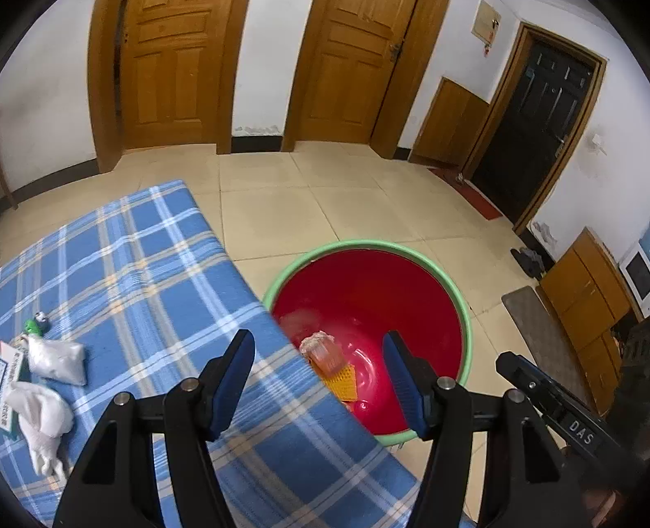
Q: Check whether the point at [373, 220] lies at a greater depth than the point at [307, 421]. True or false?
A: True
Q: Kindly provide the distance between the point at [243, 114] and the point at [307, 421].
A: 168 centimetres
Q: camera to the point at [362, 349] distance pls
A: 47 centimetres
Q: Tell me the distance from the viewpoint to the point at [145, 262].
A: 21 centimetres
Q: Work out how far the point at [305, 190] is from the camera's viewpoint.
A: 138 centimetres
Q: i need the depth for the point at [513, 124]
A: 168 centimetres
